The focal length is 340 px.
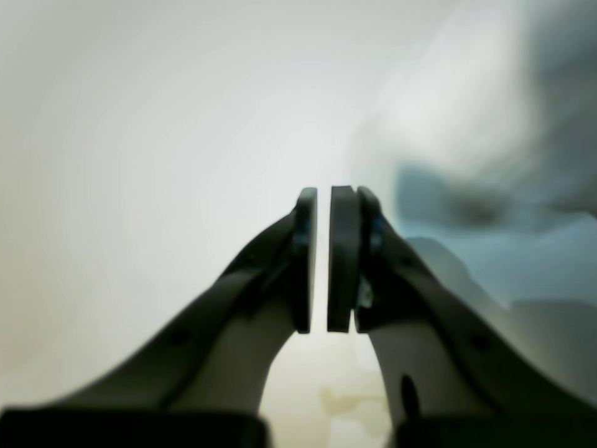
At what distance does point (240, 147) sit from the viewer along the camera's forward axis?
217 mm

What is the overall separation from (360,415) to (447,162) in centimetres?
14.8

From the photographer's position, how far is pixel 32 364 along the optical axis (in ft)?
0.936

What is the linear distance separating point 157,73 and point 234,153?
8.0cm

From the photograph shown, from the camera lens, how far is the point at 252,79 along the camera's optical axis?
0.213 meters

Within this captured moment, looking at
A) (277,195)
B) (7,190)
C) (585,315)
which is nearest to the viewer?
(585,315)

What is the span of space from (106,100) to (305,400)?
0.789ft

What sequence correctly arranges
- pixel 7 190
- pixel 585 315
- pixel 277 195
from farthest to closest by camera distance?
pixel 7 190
pixel 277 195
pixel 585 315

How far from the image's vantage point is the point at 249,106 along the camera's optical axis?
214 mm

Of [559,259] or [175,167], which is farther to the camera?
[175,167]

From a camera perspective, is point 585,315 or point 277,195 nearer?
point 585,315

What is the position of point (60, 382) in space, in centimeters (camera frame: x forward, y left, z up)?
(27.5, 17.9, -12.0)

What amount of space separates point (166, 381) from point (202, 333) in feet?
0.038

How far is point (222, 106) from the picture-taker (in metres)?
0.221

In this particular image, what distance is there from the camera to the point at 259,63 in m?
0.211

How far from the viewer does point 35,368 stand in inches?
11.19

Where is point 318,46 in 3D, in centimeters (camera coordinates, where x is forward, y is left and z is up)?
(19.7, -1.2, 10.3)

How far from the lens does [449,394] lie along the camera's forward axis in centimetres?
5.7

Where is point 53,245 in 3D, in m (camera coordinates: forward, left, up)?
(0.273, 0.181, -0.016)

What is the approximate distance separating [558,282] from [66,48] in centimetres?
34.9

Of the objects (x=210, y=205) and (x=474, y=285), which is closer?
(x=474, y=285)

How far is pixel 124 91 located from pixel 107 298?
14.5 centimetres

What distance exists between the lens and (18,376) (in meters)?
0.292
